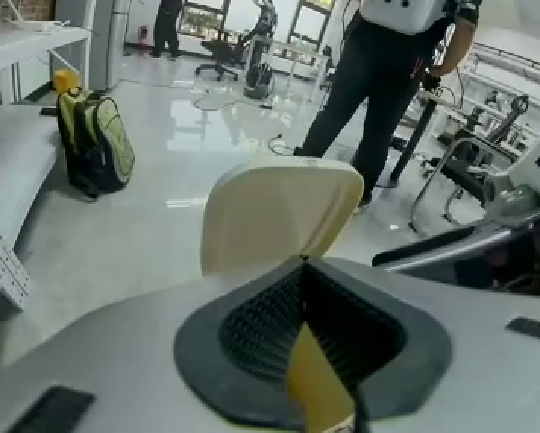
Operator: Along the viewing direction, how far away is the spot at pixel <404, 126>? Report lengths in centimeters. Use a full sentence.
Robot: From the viewpoint of this photo, the spot at pixel <404, 126> is 363.8 cm away.
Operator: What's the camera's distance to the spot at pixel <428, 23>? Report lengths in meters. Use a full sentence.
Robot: Along the camera's viewing axis, the spot at pixel <428, 23> is 0.541 m out.
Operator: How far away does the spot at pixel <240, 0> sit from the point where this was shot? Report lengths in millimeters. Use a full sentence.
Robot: The spot at pixel <240, 0> lies at roughly 3314 mm from the camera.
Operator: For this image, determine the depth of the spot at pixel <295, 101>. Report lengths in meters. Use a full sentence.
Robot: Measured from the camera, the spot at pixel <295, 101> is 2.819 m away.
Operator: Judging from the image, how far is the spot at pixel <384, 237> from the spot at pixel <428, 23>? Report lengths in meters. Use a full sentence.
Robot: The actual distance between the spot at pixel <384, 237> and the spot at pixel <428, 23> is close to 1.052 m.
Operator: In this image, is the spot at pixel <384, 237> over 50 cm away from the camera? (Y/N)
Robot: Y
